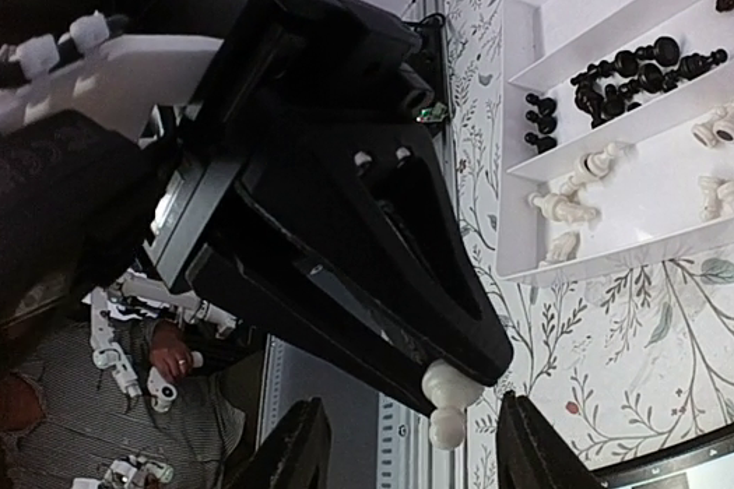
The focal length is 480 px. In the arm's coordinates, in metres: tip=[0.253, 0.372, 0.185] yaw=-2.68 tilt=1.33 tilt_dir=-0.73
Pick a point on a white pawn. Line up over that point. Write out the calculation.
White pawn: pixel (449, 389)
Where the gripper would land: (409, 419)
Gap right in the picture ≈ -0.002 m
Gap up in the picture ≈ 0.009 m
Picture right, in the arm's axes = (cos(yaw), sin(yaw)) = (cos(-2.68), sin(-2.68)) = (-0.895, -0.445)
Picture up, in the arm's axes = (-sin(yaw), cos(yaw)) = (0.445, -0.895)
Move = gap right · picture right + gap up · picture up = -0.002 · (-0.895, -0.445) + 0.009 · (0.445, -0.895) = (0.006, -0.007) m
New position = tip + move = (0.253, 0.372) + (0.006, -0.007) = (0.259, 0.365) m
Length of the move = √(0.006² + (-0.007)²) = 0.009 m
Already lined up (within 0.02 m)? 0.009 < 0.02, so yes
